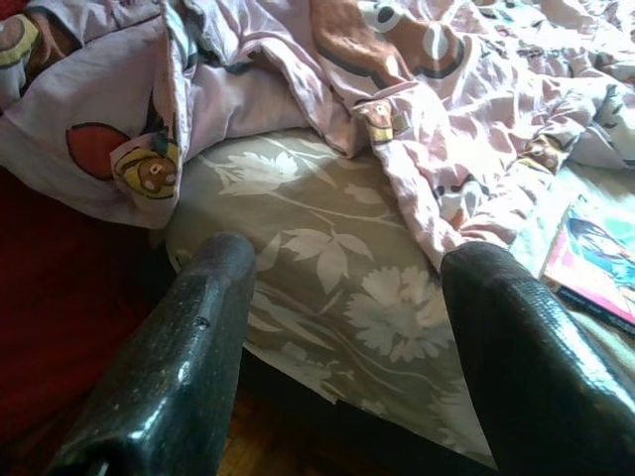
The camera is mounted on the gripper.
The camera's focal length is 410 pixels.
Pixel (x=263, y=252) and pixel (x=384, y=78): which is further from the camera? Pixel (x=384, y=78).
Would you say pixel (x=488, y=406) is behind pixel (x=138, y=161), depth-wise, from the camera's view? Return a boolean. False
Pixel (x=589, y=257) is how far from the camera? ~0.396 metres.
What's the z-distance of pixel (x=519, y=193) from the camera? ~0.429 metres.
